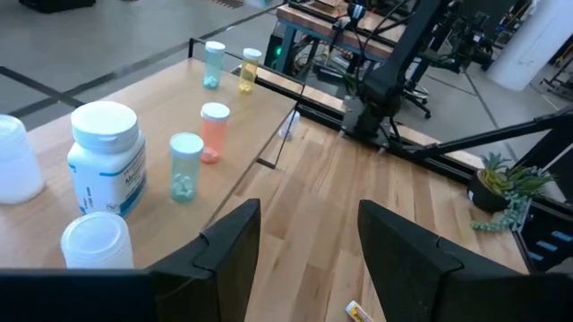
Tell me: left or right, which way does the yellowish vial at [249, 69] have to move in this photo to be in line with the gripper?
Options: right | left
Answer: right
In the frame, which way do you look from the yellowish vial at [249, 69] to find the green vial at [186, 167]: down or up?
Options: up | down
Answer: down
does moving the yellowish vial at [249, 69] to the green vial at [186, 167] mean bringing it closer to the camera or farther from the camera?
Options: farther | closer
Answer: closer
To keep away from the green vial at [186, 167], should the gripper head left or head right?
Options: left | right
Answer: right
